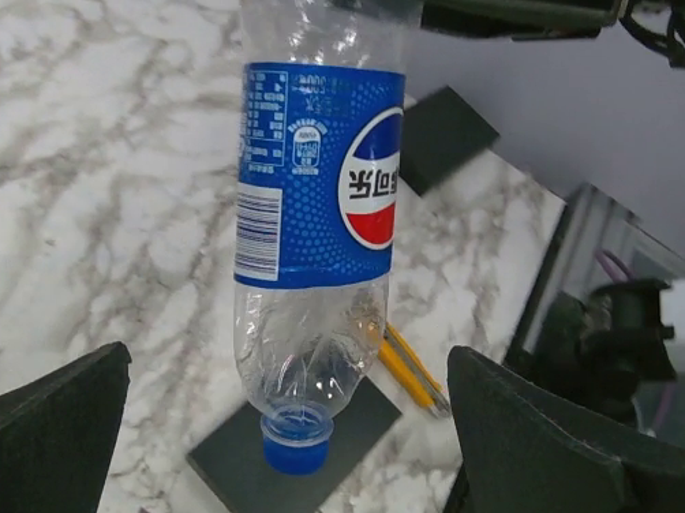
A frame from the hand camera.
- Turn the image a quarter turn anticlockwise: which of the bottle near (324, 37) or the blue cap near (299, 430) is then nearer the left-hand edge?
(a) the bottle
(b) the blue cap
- a
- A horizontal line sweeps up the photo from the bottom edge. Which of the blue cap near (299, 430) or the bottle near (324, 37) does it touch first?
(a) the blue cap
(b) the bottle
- a
